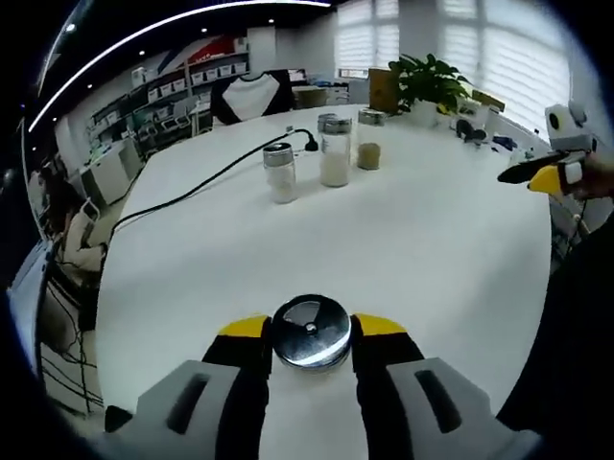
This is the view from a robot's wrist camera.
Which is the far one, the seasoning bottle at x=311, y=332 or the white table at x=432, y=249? the white table
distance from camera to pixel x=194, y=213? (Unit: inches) around 12.4 inches
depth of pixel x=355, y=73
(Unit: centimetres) around 280.2 centimetres
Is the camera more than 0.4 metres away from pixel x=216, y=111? yes
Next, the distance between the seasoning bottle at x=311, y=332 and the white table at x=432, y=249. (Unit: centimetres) around 21.2 centimetres
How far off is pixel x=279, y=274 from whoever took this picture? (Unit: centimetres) around 22.1 centimetres
